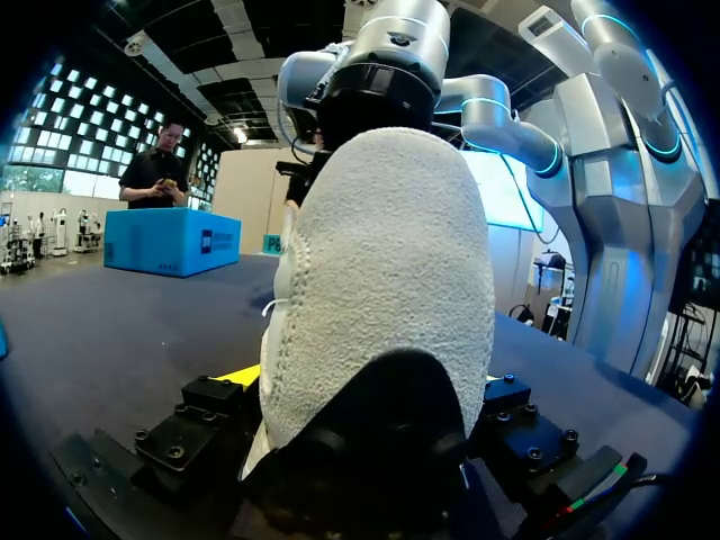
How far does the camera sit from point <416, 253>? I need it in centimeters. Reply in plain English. The range from the camera to point <416, 253> is 6.4 cm.
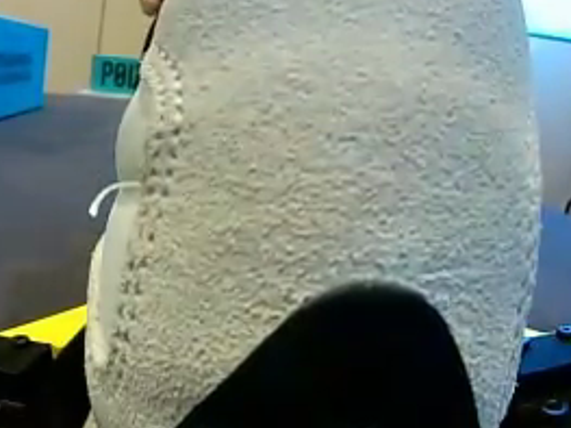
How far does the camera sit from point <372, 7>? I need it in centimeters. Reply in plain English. The range from the camera to point <372, 7> is 5.5 cm.
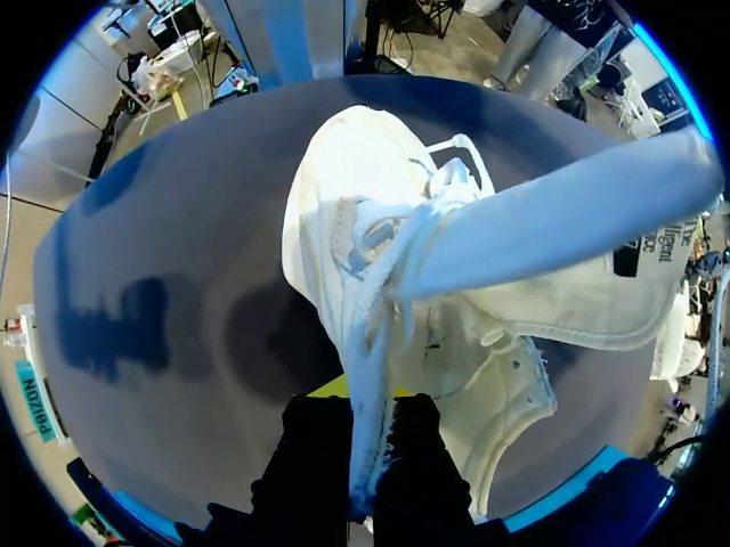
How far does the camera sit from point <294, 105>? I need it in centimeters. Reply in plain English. The range from the camera to point <294, 105> is 18.7 cm.
